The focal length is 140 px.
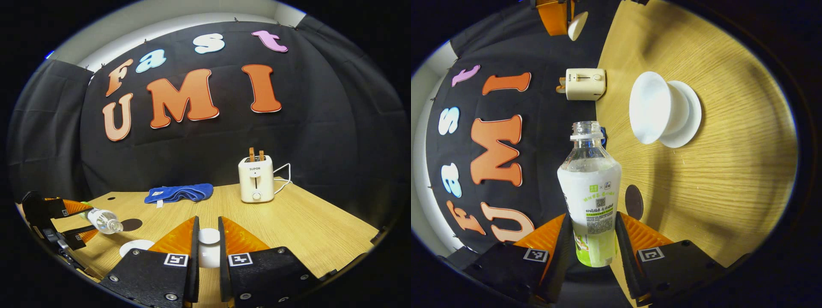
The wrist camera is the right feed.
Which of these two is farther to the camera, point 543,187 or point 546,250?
point 543,187

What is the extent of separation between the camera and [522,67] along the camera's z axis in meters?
0.495

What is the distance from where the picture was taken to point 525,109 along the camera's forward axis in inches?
20.24

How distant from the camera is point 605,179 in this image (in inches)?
3.92

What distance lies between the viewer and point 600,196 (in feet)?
0.329

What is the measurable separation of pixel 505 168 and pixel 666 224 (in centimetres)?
63.1

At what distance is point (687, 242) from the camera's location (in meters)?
0.068

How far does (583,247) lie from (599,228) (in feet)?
0.132

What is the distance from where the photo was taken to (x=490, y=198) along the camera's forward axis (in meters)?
0.413

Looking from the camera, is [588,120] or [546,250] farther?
[588,120]

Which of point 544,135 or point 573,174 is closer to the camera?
point 573,174

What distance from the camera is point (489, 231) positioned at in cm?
38.6

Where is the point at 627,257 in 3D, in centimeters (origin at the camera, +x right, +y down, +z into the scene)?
(1.2, 7.6, 6.6)

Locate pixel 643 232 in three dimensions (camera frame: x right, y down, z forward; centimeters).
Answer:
(2.6, 7.4, 9.7)

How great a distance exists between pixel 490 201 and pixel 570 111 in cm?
65.6

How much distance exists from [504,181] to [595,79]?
0.633m

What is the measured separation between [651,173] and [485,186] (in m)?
0.714

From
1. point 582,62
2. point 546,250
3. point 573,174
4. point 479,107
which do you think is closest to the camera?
point 546,250

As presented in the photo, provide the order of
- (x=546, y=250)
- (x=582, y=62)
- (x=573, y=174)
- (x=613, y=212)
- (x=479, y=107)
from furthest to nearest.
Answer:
(x=582, y=62), (x=479, y=107), (x=613, y=212), (x=573, y=174), (x=546, y=250)

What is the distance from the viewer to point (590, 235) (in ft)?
0.345

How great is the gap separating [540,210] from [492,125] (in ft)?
1.715

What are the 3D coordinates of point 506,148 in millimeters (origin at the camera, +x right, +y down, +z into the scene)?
(-478, -30, 460)

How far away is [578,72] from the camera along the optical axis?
1.389 ft
